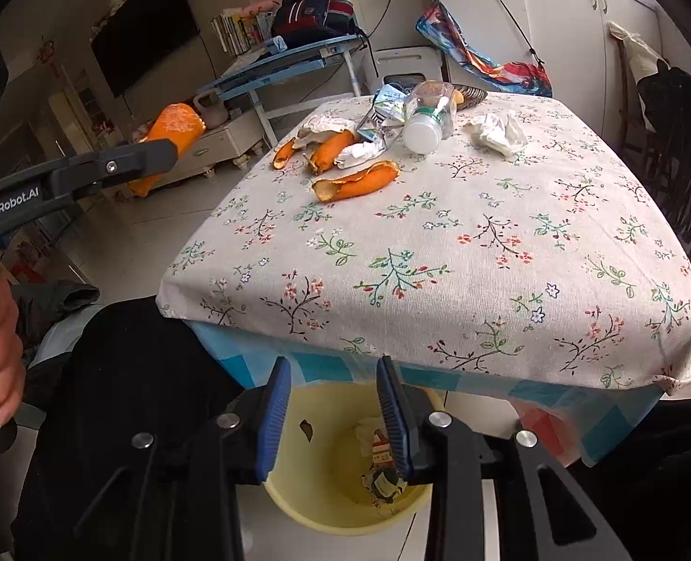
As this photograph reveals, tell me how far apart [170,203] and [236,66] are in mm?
1045

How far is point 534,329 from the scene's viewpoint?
13.8cm

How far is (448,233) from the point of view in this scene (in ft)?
0.630

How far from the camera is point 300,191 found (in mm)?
286

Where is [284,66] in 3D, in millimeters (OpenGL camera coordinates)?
(-249, 927, -984)

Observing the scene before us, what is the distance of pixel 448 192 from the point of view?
227 millimetres

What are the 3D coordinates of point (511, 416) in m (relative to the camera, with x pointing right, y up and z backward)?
(0.317, -0.251, -0.440)

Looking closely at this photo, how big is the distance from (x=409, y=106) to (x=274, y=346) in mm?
298

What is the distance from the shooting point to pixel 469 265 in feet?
0.546

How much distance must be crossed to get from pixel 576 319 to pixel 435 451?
0.125m

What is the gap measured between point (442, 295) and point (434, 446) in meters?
0.103

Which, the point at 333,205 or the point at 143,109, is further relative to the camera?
the point at 143,109

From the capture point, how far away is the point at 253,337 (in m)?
0.276

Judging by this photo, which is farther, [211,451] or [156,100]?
[156,100]

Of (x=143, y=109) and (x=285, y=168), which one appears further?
(x=143, y=109)

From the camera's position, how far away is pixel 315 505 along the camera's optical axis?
28.2 cm

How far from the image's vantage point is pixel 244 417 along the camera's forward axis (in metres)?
0.077

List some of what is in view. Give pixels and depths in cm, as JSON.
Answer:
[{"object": "carton scrap", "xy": [384, 479], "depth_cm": 38.8}, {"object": "yellow bin", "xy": [325, 517], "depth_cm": 24.8}]
